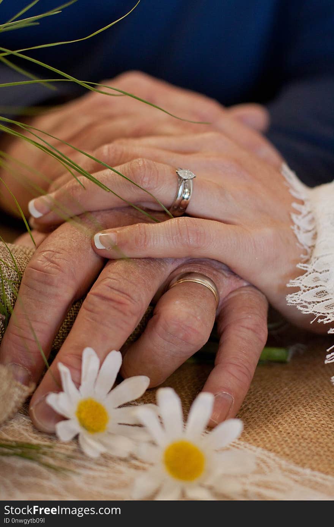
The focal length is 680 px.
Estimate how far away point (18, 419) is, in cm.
26.3
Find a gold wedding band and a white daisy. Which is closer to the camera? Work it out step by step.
Gold wedding band: pixel (196, 280), depth ~ 30.8 cm
White daisy: pixel (186, 450), depth ~ 23.5 cm
Comparison: 23.5 < 30.8
Closer: white daisy
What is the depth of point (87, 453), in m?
0.240
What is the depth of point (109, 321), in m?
0.274
